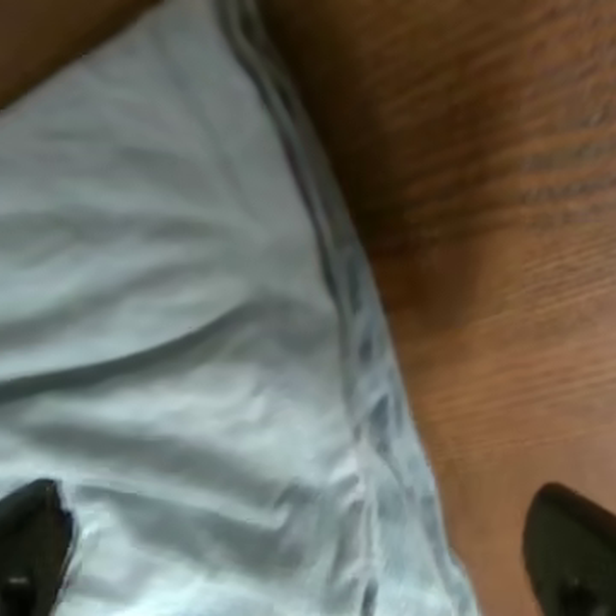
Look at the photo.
In order to align with the fabric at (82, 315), should the arm translate left or right? left
What is the projected distance from the fingertips to the fabric along the approach direction? ~84 millimeters
